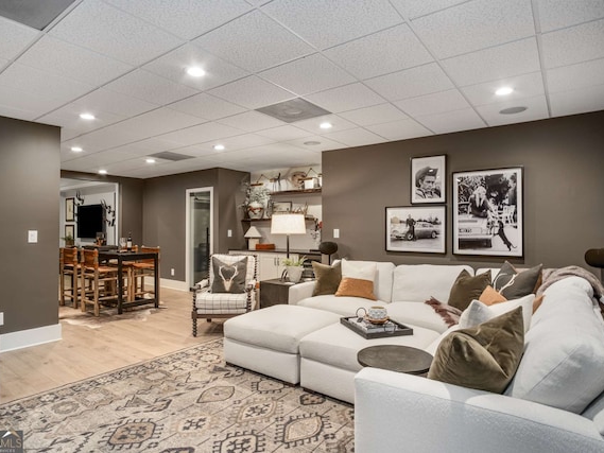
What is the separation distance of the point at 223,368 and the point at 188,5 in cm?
278

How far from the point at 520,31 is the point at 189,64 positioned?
2.10 meters

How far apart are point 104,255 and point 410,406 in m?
5.52

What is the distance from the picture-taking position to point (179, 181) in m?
7.65

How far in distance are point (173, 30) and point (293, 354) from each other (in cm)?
239

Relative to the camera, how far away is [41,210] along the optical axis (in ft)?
13.6

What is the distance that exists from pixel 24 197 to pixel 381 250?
166 inches

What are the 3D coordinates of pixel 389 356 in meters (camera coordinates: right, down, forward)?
(0.50, 0.76, 2.20)

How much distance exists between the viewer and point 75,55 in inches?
97.7

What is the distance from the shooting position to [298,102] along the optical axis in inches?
136

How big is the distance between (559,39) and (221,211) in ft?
18.4

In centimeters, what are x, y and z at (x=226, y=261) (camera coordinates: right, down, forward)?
(-96, 44, 477)

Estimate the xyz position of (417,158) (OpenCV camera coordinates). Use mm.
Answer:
(1440, -847, 4727)

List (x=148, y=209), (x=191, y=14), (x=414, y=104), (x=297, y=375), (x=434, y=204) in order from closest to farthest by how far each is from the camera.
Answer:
(x=191, y=14) < (x=297, y=375) < (x=414, y=104) < (x=434, y=204) < (x=148, y=209)

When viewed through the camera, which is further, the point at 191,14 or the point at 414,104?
the point at 414,104

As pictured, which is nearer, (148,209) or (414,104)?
(414,104)

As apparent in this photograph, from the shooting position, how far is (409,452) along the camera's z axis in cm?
152

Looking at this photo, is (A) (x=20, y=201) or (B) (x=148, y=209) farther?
(B) (x=148, y=209)

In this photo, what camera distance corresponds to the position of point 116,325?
4.86 metres

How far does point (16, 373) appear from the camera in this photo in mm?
3216

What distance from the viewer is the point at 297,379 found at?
298 cm

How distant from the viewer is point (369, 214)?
16.8 feet

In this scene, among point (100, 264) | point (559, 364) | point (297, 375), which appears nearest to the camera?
point (559, 364)
